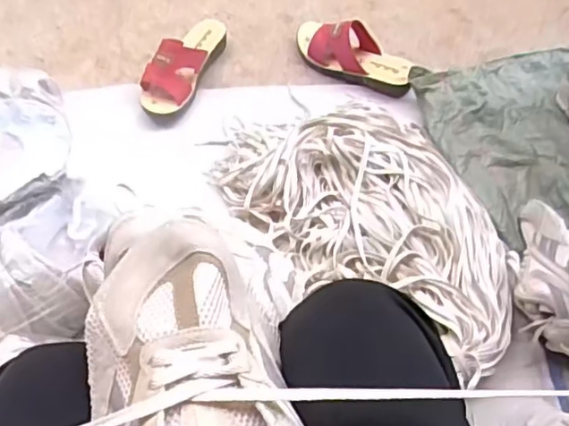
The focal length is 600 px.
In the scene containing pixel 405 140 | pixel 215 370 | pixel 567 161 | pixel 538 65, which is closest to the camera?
pixel 215 370

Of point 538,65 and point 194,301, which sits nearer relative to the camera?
point 194,301

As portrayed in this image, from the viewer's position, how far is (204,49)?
1.086 meters

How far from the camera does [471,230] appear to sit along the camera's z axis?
0.839 m

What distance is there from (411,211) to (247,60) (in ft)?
1.513

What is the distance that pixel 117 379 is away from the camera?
33.7 cm

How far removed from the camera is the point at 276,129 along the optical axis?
1.002 metres

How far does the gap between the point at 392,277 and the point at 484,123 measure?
0.372m

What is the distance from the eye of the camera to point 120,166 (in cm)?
94.2

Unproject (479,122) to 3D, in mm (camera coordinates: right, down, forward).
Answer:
(328, -153, 1019)

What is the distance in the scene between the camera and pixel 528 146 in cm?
101.4

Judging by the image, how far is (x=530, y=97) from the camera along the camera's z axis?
3.507ft

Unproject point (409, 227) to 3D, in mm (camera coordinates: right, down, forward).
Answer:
(171, 20, 827)

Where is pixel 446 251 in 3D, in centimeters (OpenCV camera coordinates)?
(22.1, 5.3, 82.3)

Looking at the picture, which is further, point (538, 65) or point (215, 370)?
point (538, 65)

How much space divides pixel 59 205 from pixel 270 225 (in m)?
0.299

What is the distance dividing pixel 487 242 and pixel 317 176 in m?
0.263

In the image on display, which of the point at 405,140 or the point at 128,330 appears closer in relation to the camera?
the point at 128,330

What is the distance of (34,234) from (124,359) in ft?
1.738

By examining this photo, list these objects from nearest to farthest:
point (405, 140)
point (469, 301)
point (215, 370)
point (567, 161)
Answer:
point (215, 370), point (469, 301), point (405, 140), point (567, 161)

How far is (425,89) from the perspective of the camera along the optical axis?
3.379 ft

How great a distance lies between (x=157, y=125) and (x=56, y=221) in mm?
265

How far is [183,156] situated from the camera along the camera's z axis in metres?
1.003
